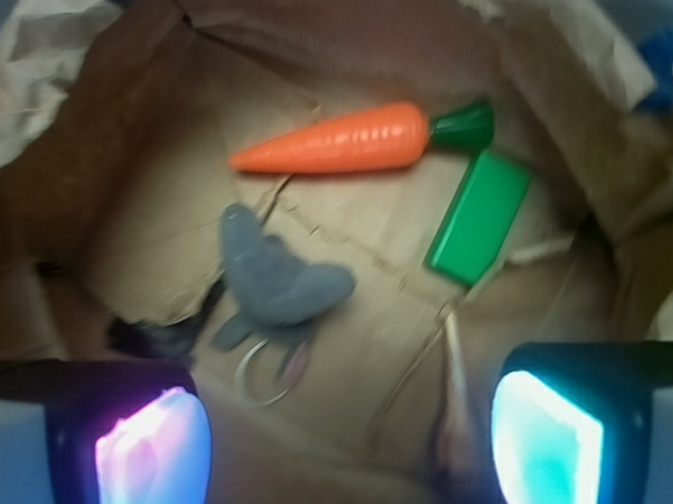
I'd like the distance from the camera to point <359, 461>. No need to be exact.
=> 20 centimetres.
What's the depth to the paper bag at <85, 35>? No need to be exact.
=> 11 centimetres.
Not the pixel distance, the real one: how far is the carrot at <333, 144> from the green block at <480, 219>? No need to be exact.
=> 8 centimetres.
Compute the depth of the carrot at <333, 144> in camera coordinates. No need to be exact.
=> 18 centimetres.
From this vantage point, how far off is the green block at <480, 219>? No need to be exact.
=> 19 centimetres.
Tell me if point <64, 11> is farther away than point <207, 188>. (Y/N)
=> N.
